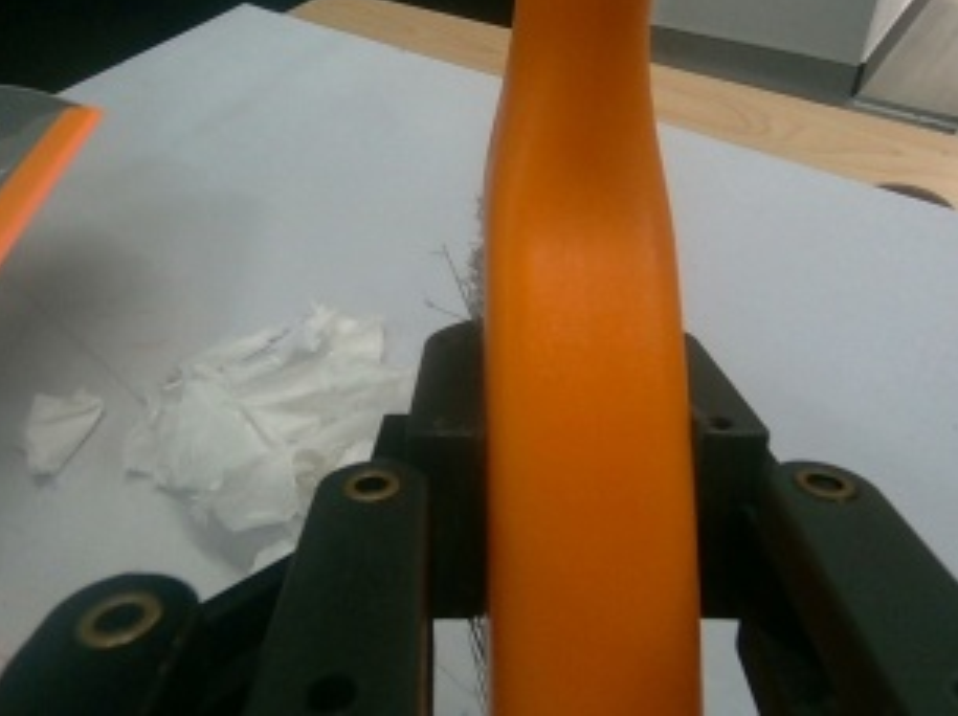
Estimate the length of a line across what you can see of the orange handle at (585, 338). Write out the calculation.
Physical size ≈ 2.3 cm
Endpoints: (484, 341), (678, 337)
Size in the image = √((678 − 484)² + (341 − 337)²) = 194 px
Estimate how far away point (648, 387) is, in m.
0.076
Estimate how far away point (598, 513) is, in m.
0.072
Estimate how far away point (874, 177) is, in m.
0.375
